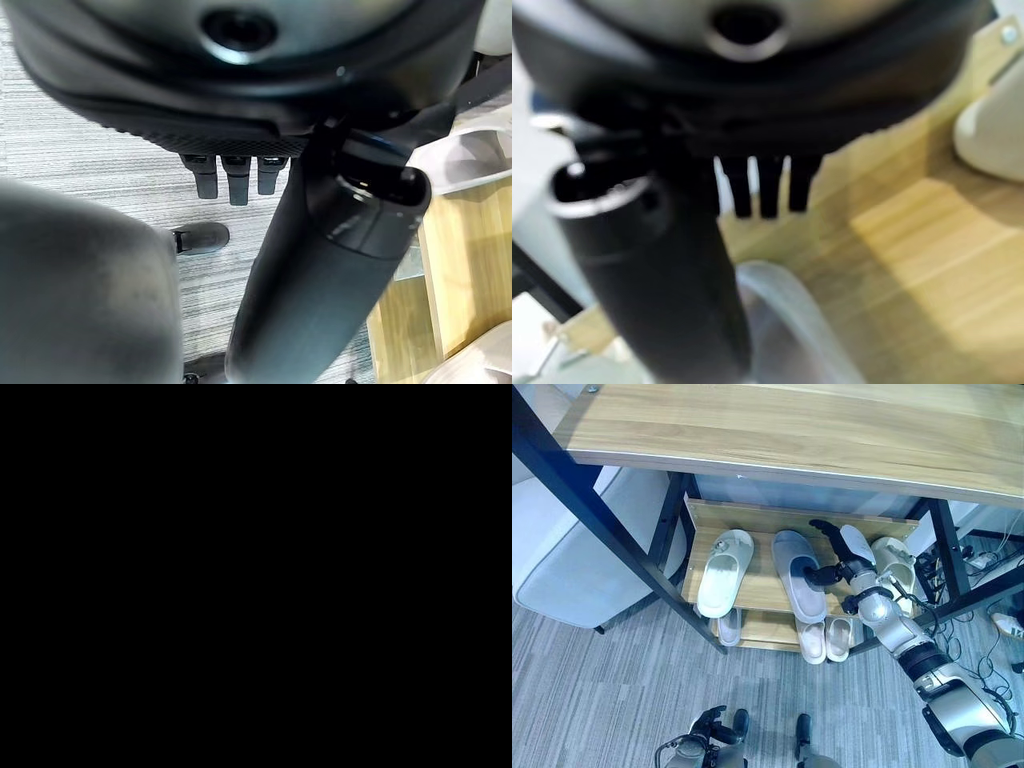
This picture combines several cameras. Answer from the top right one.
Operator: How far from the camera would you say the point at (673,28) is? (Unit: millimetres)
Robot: 40mm
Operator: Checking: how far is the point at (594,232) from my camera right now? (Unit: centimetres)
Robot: 4.7cm
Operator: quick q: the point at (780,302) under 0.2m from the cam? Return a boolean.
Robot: true
